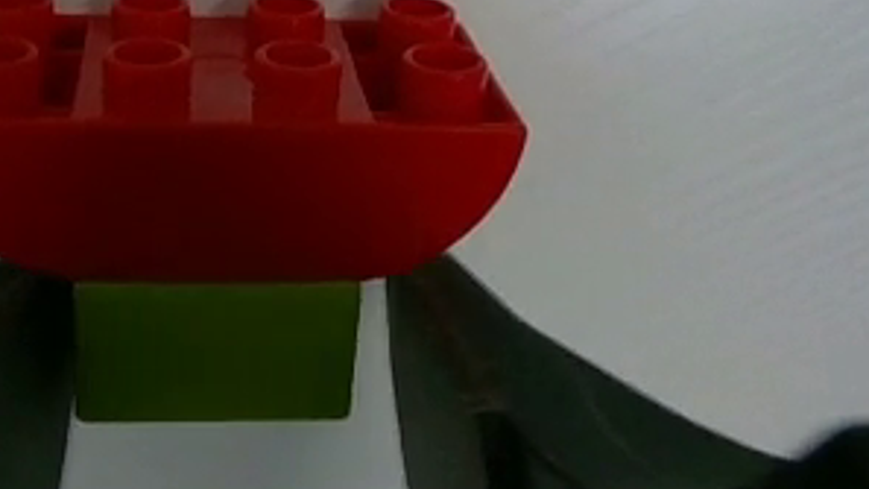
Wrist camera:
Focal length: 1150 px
Input: Tell me if the curved red brick at 217,127 is up or down from the olive green brick at 217,326 in this photo.
Output: up
Input: Holding the camera still, in which sideways direction must the olive green brick at 217,326 be moved to be centred in the image?
Output: right
